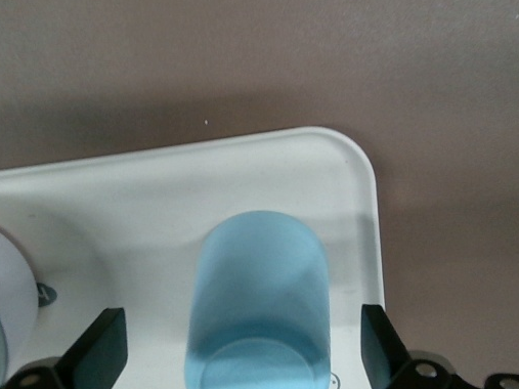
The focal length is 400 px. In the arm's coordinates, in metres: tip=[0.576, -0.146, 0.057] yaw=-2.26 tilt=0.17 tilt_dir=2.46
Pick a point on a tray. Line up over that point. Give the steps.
Tray: pixel (111, 229)
Going straight down, the gripper lands at: (245, 313)
Offset right in the picture ≈ -0.079 m
Offset up in the picture ≈ 0.010 m
Picture right, in the arm's axes = (cos(yaw), sin(yaw)) = (cos(-2.26), sin(-2.26)) = (-0.636, -0.772)
Picture up, in the arm's axes = (-sin(yaw), cos(yaw)) = (0.772, -0.636)
Move = offset right × picture right + offset up × picture up = -0.079 × (-0.636, -0.772) + 0.010 × (0.772, -0.636) = (0.058, 0.055) m
Goal = tip + move = (0.576, -0.146) + (0.058, 0.055) = (0.634, -0.091) m
Length of the move = √(0.058² + 0.055²) = 0.080 m
Already lined up (within 0.02 m)? 0.080 ≥ 0.02, so no
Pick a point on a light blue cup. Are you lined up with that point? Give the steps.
Light blue cup: pixel (259, 317)
Going straight down, the gripper lands at: (245, 313)
Offset right in the picture ≈ 0.007 m
Offset up in the picture ≈ 0.011 m
Picture right, in the arm's axes = (cos(yaw), sin(yaw)) = (cos(-2.26), sin(-2.26)) = (-0.636, -0.772)
Picture up, in the arm's axes = (-sin(yaw), cos(yaw)) = (0.772, -0.636)
Move = offset right × picture right + offset up × picture up = 0.007 × (-0.636, -0.772) + 0.011 × (0.772, -0.636) = (0.004, -0.012) m
Goal = tip + move = (0.576, -0.146) + (0.004, -0.012) = (0.580, -0.158) m
Length of the move = √(0.004² + (-0.012)²) = 0.013 m
Lined up (within 0.02 m)? 0.013 < 0.02, so yes
